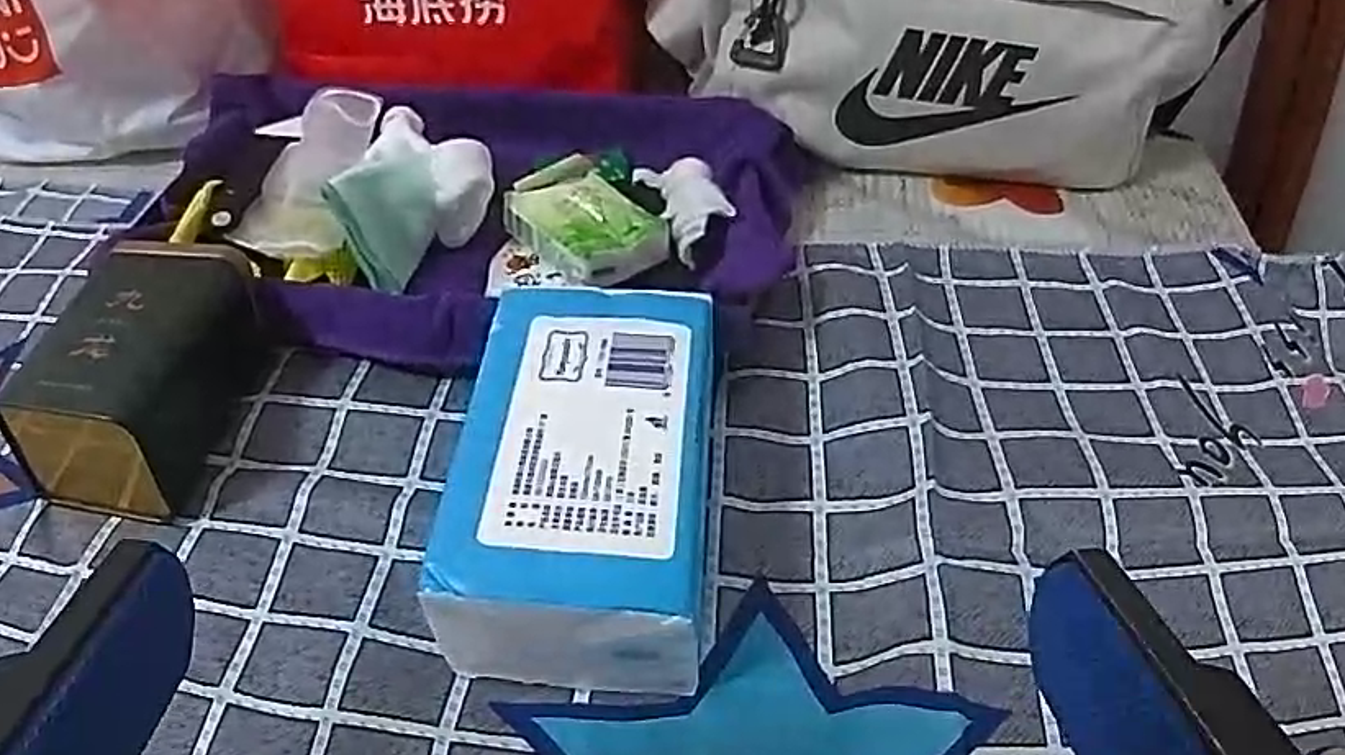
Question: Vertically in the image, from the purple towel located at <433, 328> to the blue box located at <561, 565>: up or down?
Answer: down

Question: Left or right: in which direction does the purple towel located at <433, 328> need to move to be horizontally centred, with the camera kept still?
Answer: right

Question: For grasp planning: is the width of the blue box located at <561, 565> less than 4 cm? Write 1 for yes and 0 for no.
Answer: 0

